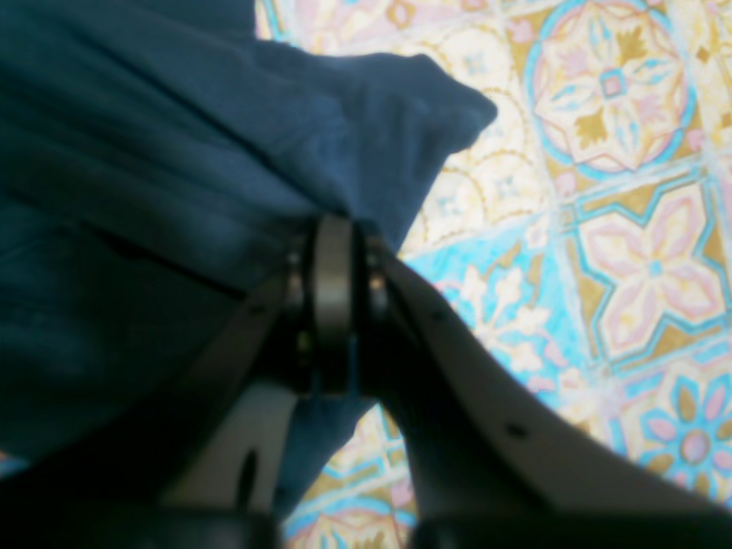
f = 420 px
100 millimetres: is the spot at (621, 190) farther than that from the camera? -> yep
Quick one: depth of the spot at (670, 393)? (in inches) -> 8.2 inches
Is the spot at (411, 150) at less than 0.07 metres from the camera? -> nope
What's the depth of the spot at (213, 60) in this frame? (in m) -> 0.144 metres
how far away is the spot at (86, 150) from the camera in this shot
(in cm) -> 13.9 centimetres
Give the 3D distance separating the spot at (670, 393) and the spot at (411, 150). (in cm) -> 17.3 centimetres
